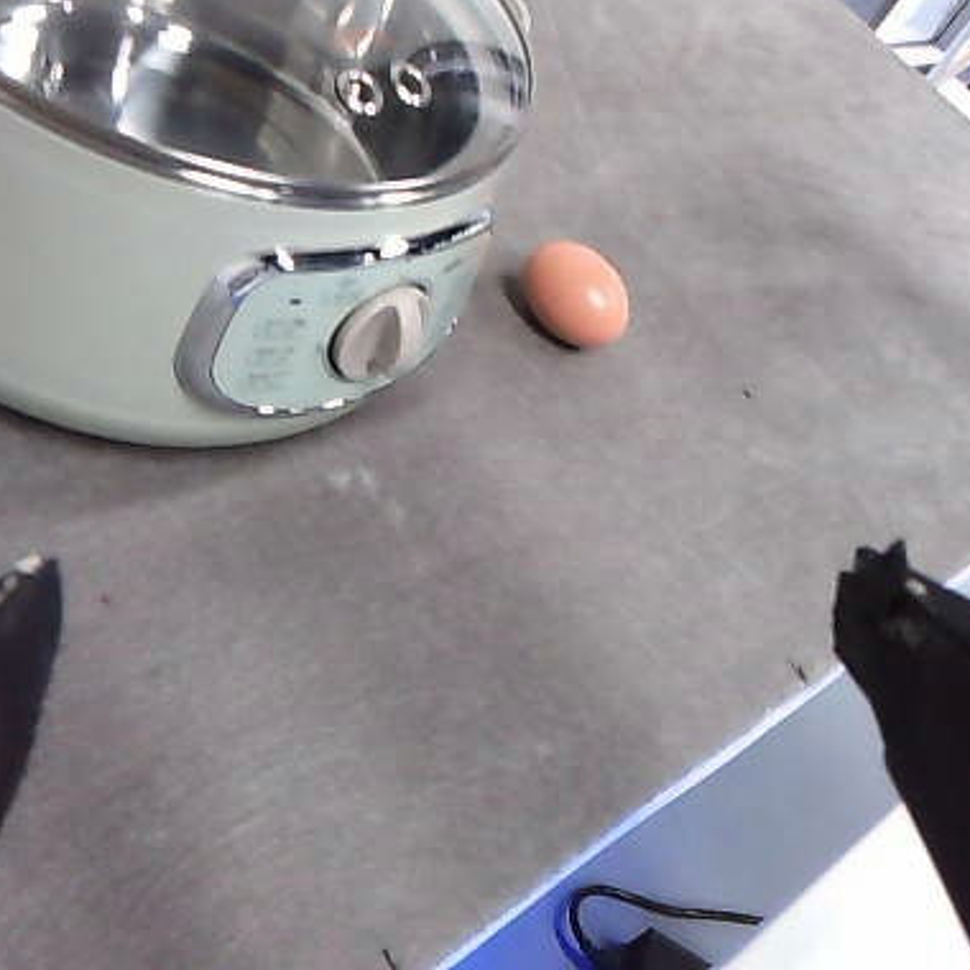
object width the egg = 6 cm.
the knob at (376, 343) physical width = 4 cm.
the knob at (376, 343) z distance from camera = 39 cm.
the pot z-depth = 33 cm.
